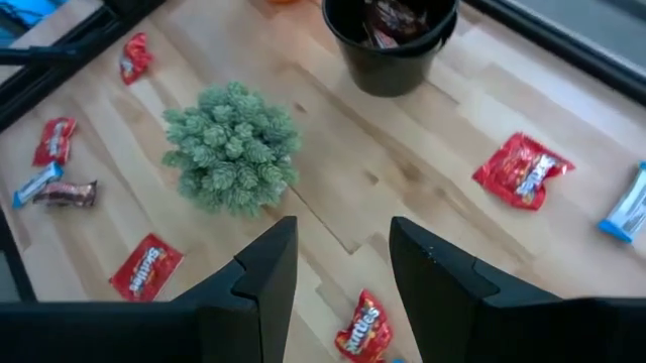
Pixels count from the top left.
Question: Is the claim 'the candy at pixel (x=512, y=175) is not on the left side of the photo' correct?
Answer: yes

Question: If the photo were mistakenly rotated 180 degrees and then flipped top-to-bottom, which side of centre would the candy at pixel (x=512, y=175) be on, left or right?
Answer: left

